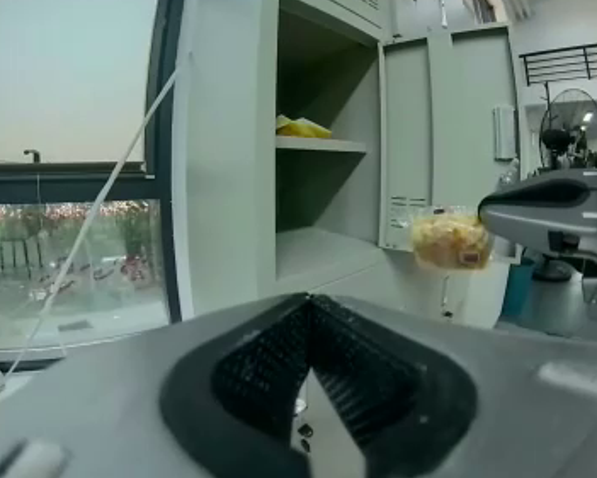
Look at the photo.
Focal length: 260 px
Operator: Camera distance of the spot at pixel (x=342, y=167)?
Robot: 569mm
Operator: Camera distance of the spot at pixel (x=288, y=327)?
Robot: 102mm
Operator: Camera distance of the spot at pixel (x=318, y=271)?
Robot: 412mm
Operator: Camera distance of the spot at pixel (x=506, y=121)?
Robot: 315mm
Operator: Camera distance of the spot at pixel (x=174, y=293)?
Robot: 948mm
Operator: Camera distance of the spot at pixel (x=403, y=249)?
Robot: 484mm
